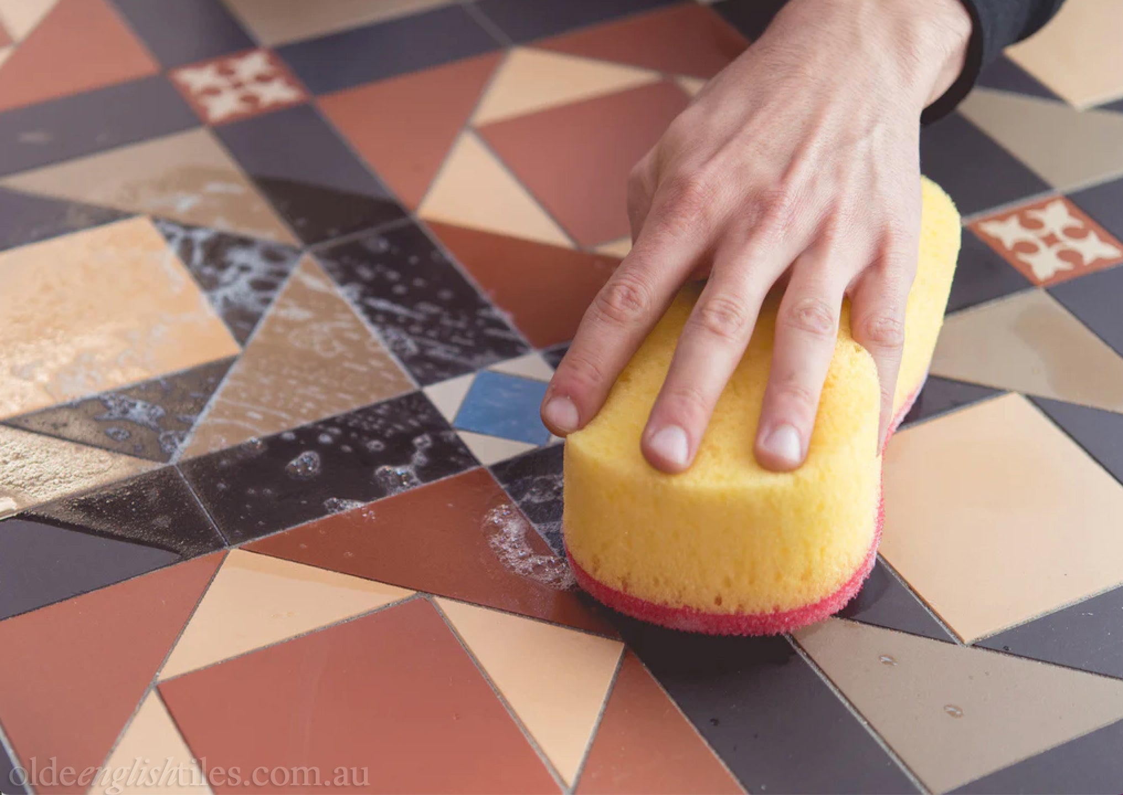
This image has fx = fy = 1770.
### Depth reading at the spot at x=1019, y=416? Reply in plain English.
The depth is 65 centimeters.

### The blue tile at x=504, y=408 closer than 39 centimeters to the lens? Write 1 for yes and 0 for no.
0

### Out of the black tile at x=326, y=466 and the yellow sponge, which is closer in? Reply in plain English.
The yellow sponge, it seems.

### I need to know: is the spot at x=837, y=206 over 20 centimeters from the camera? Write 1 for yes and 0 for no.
1

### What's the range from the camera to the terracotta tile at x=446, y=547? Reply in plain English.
The terracotta tile at x=446, y=547 sits about 60 centimeters away.

